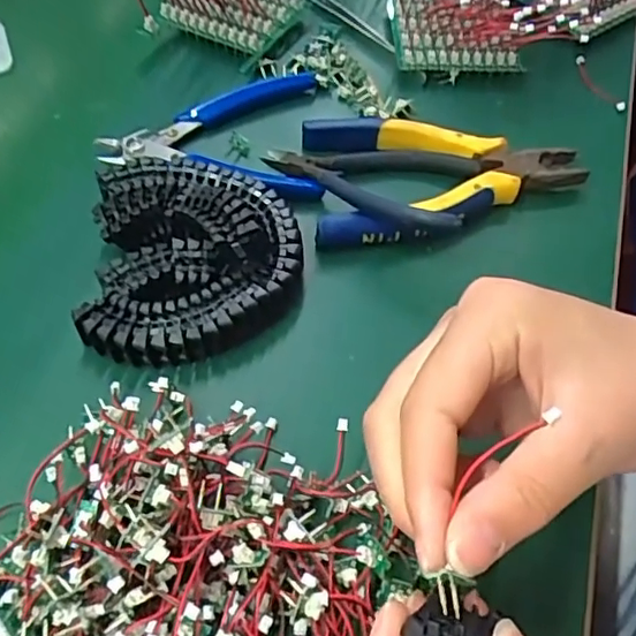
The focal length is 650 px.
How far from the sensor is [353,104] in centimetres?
40.3

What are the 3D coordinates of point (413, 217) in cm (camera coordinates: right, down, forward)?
(4.6, -4.8, 31.0)

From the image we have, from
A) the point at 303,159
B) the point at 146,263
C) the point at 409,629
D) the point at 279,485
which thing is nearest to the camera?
the point at 409,629

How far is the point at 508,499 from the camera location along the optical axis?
17.2 centimetres

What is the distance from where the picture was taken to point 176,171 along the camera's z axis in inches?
13.11

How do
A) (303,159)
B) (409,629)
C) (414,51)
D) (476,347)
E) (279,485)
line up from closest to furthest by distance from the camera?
(409,629) → (476,347) → (279,485) → (303,159) → (414,51)

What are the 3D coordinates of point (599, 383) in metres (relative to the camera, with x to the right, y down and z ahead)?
(0.082, 0.019, 0.188)

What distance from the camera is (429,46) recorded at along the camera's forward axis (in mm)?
420

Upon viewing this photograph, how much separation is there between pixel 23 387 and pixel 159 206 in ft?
0.911

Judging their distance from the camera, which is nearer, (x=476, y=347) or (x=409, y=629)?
(x=409, y=629)

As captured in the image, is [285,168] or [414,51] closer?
[285,168]

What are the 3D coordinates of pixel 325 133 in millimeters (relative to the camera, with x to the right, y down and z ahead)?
(4, -105, 368)

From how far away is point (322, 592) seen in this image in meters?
0.217

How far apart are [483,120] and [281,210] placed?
6.60 inches

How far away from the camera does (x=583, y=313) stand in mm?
204

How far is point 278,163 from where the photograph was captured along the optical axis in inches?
13.99

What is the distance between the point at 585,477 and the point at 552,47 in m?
0.335

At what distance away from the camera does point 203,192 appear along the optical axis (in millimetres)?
307

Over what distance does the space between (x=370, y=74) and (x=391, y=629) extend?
33.7 cm

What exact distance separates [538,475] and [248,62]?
1.090 ft

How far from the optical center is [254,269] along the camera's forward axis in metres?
0.301

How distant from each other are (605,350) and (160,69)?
1.137 ft

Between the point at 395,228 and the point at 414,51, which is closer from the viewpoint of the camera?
the point at 395,228
